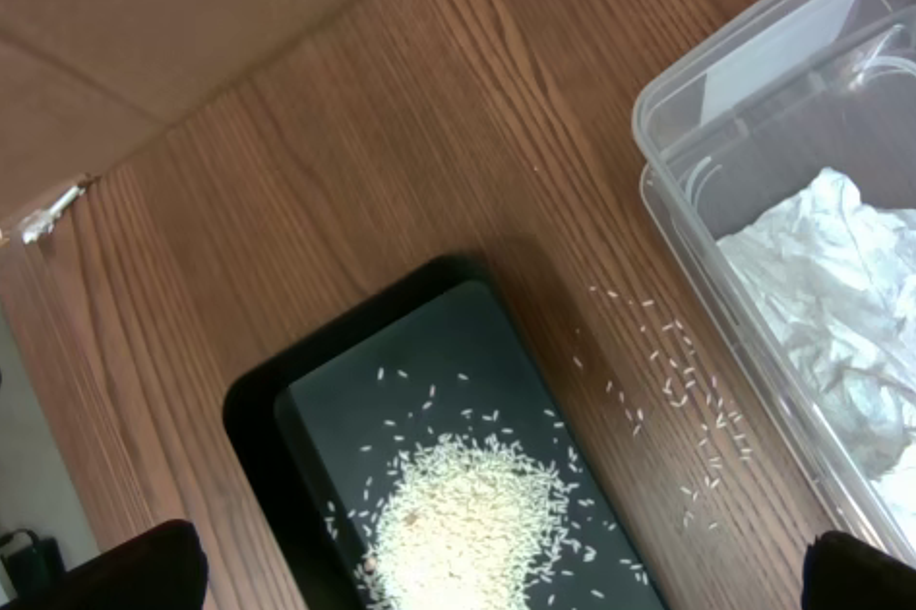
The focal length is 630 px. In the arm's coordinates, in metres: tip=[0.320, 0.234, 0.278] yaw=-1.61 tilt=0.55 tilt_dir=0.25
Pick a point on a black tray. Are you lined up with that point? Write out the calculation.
Black tray: at (308, 403)
Where the gripper would land: (588, 425)
Error right in the picture ≈ -0.181 m
Error up in the picture ≈ 0.010 m
Picture right, in the arm's axes = (cos(yaw), sin(yaw)) = (cos(-1.61), sin(-1.61)) = (-0.039, -0.999)
Picture up, in the arm's axes = (-sin(yaw), cos(yaw)) = (0.999, -0.039)
Move = error right · picture right + error up · picture up = -0.181 · (-0.039, -0.999) + 0.010 · (0.999, -0.039) = (0.017, 0.180) m
New position = tip + move = (0.320, 0.234) + (0.017, 0.180) = (0.337, 0.414) m
Distance to move = √(0.017² + 0.180²) = 0.181 m
Lined up (within 0.02 m)? 0.181 ≥ 0.02, so no
